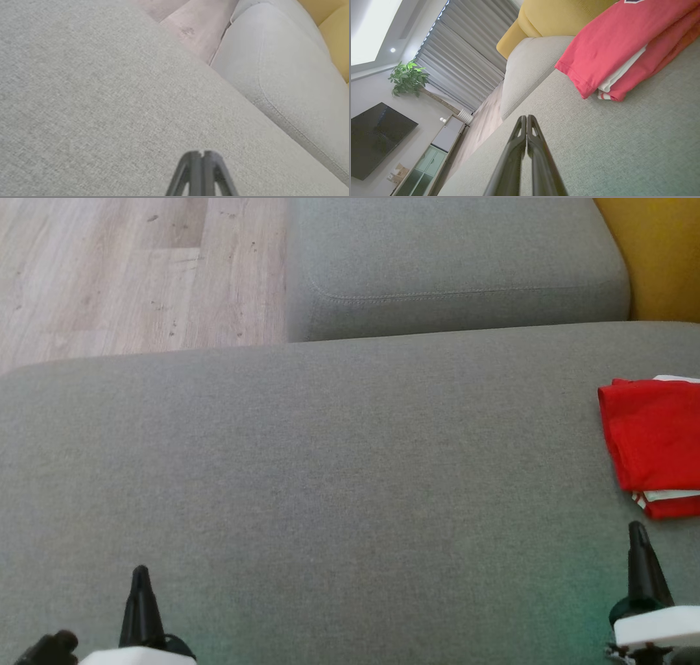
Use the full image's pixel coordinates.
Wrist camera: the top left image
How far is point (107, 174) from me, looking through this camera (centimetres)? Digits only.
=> 19.3
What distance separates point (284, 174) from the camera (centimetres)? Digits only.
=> 32.9
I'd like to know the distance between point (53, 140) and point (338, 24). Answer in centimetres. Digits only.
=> 244.3
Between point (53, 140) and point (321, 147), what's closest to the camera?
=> point (53, 140)
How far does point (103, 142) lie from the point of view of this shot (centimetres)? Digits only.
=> 20.9
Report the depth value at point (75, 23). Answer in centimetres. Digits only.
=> 28.8
